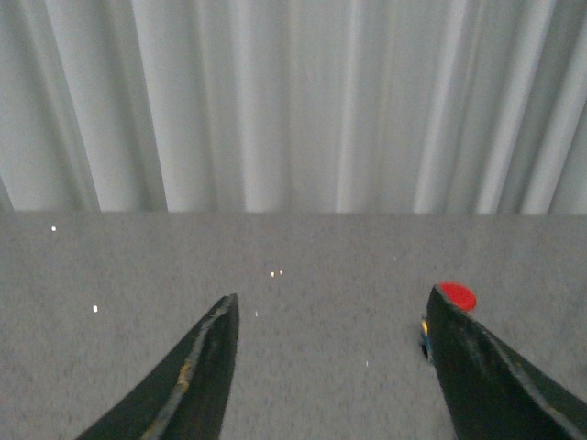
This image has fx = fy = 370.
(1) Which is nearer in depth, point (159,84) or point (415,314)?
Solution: point (415,314)
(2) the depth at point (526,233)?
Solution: 581 mm
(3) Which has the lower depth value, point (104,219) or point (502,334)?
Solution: point (502,334)
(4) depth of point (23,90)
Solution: 593 mm
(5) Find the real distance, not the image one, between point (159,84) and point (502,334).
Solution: 576 mm
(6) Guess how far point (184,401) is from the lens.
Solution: 63 mm
